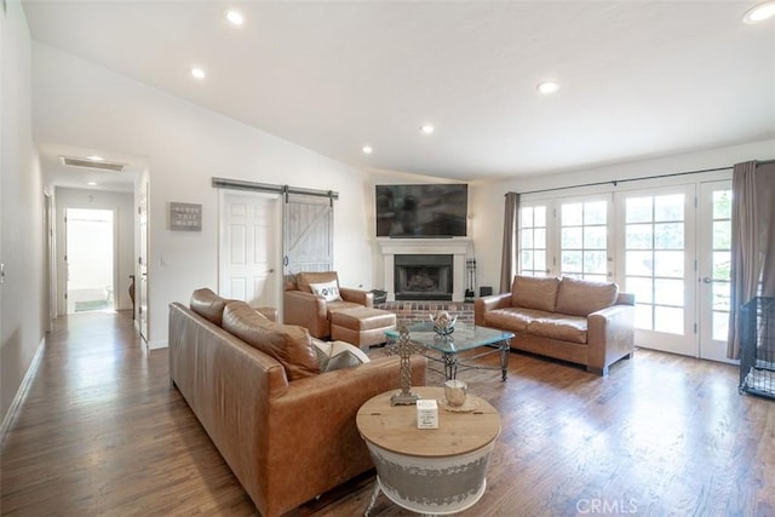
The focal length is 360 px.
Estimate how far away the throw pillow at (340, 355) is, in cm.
193.4
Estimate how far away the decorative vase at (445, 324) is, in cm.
300.2
